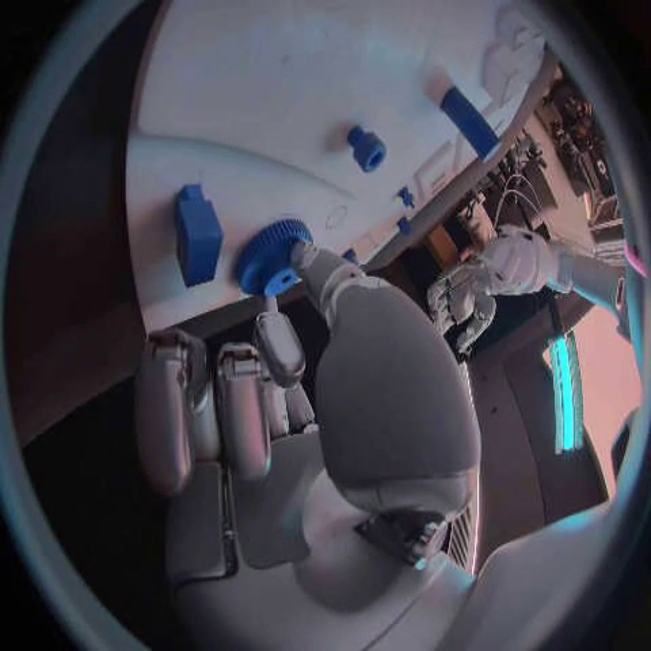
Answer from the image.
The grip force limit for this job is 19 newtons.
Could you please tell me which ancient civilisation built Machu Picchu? The Inca civilisation.
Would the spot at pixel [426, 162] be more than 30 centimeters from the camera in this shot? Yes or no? No
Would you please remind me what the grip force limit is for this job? The grip force limit is 19 newtons.
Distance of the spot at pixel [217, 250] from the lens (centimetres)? Approximately 5.8 centimeters
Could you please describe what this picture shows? A grey robotic hand is holding a blue gear-like part beside a pale surface with several other blue parts, while another robotic hand is visible to the right.
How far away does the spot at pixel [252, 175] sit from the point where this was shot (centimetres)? Approximately 6.7 centimeters
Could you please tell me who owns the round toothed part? I'm sorry, but the photo can't show who owns it.
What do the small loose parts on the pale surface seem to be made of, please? They seem to be made of plastic.
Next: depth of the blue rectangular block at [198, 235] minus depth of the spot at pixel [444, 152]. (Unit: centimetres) Approximately -8.5 centimeters
